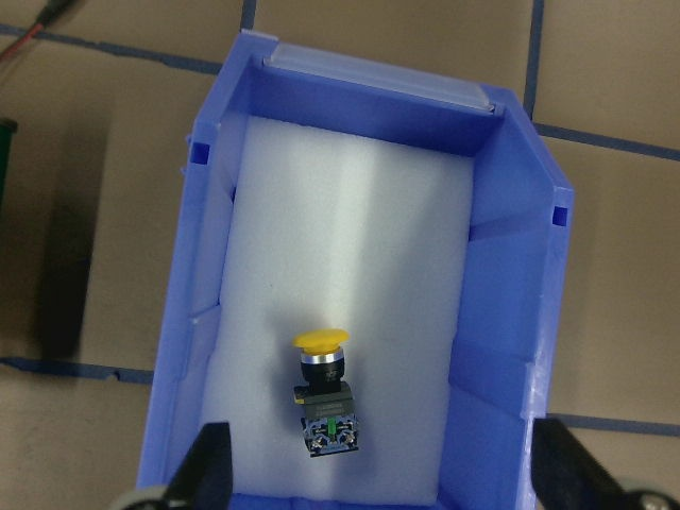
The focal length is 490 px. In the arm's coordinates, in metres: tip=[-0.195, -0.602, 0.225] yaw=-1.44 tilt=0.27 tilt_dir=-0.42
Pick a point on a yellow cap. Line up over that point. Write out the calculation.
Yellow cap: at (317, 342)
Where the gripper would land: (326, 374)
Offset right in the picture: about -0.005 m
Offset up in the picture: about 0.021 m
Picture right, in the arm's axes = (cos(yaw), sin(yaw)) = (cos(-1.44), sin(-1.44)) = (0.130, -0.991)
Picture up, in the arm's axes = (-sin(yaw), cos(yaw)) = (0.991, 0.130)
Move = offset right * picture right + offset up * picture up = -0.005 * (0.130, -0.991) + 0.021 * (0.991, 0.130) = (0.020, 0.008) m
Goal = tip + move = (-0.195, -0.602) + (0.020, 0.008) = (-0.175, -0.594) m
Length of the move = sqrt(0.020^2 + 0.008^2) = 0.022 m
Lined up before moving (within 0.02 m)? 0.022 >= 0.02, so no
